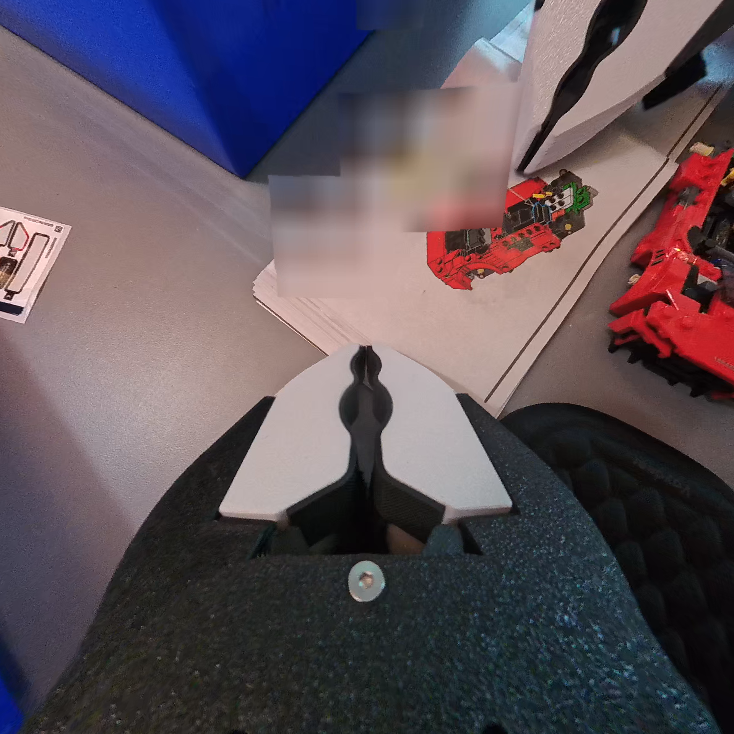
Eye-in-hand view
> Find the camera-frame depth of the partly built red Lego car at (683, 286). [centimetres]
13.2
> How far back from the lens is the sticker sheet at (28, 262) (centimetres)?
15.1
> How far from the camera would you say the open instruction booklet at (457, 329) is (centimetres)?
15.0
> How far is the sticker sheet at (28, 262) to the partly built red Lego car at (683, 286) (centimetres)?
30.3
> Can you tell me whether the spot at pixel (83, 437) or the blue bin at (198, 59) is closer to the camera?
blue bin at (198, 59)
